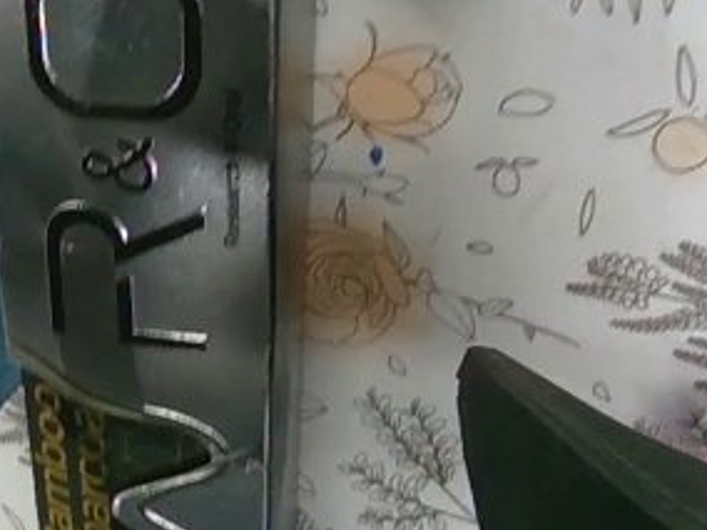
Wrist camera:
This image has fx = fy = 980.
**Determine whether the surface at (593, 13) or the surface at (329, 260) is closer to the camera.**
The surface at (593, 13).

**30 centimeters — is the surface at (586, 205) closer than that to the camera?**
yep

**Tell me how far into the scene the surface at (56, 426) sits, measured from the camera.**
It's roughly 16.3 centimeters from the lens.

**Which is the far one, the surface at (163, 160) or the surface at (217, 474)?**
The surface at (217, 474) is more distant.

**What depth would a depth sensor at the camera report for the surface at (613, 143)?**
It's 16.8 centimeters away.

